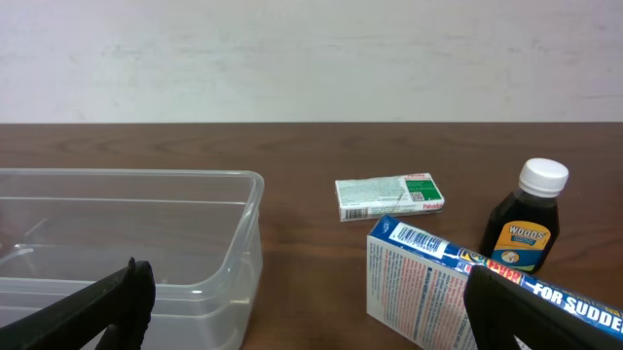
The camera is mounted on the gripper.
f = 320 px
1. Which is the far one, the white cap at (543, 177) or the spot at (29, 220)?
The spot at (29, 220).
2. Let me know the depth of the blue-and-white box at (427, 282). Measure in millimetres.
197 millimetres.
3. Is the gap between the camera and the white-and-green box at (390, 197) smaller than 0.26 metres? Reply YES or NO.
NO.
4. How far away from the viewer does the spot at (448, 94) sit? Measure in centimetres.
56.2 centimetres.
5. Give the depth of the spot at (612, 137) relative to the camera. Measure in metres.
0.520 metres.
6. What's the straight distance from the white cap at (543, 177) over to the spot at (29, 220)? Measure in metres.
0.478 metres.
